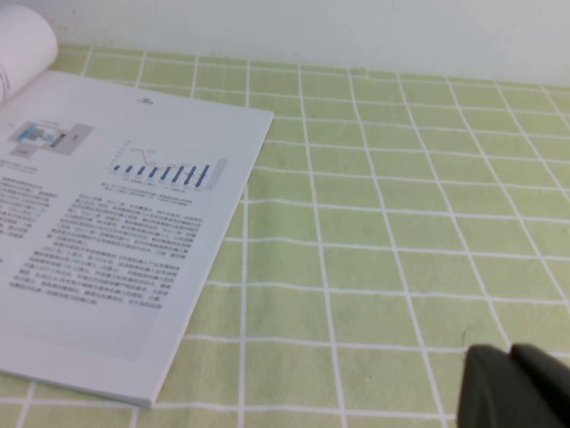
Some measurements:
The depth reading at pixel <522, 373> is 4.0 inches.
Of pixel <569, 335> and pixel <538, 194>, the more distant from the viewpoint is pixel <538, 194>.
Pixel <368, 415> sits 11.0 inches from the camera.
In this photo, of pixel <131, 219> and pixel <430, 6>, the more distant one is pixel <430, 6>.
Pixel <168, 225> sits 14.5 inches from the camera.
